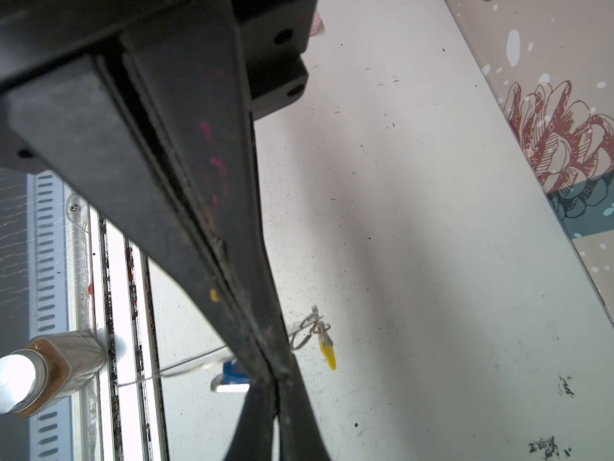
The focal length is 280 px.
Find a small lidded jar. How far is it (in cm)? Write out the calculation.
Position in the image: (37, 375)
Edges: (24, 347), (55, 399)
Size in the image = √((55 − 24)² + (399 − 347)²) = 61 px
Physical size ≈ 5.4 cm
Depth = focal length × physical size ÷ size in the image = 280 × 5.4 ÷ 61 = 24.8 cm
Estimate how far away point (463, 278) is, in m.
0.453
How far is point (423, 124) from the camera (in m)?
0.539
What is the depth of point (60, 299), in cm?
35.0
